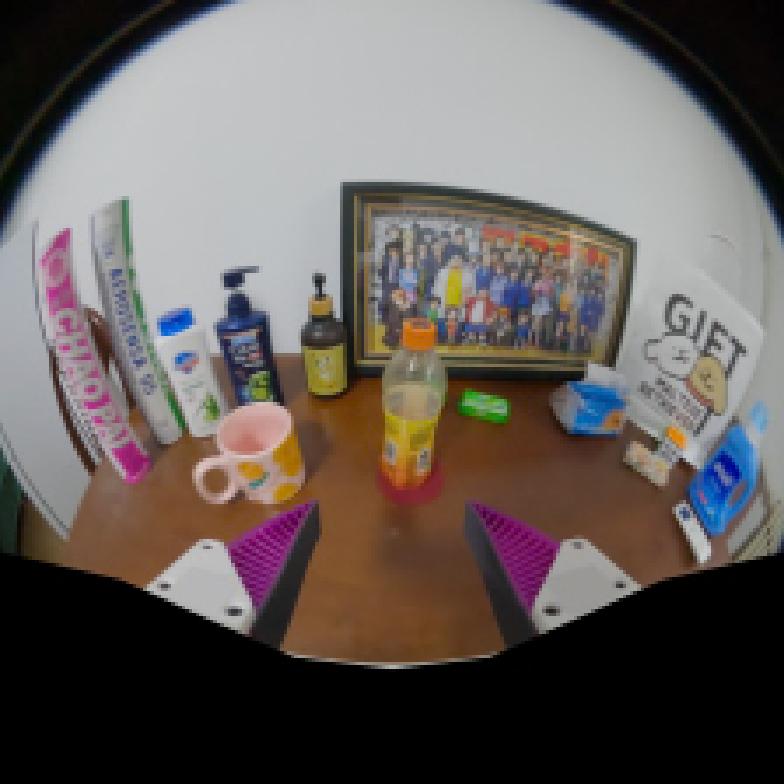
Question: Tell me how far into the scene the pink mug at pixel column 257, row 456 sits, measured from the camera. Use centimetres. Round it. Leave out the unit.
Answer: 29

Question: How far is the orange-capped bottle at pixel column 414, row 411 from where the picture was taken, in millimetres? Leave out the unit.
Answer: 286

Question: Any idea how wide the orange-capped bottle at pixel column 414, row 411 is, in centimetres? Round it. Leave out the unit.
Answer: 6

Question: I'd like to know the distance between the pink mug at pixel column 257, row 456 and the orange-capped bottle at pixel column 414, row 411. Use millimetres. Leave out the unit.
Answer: 169

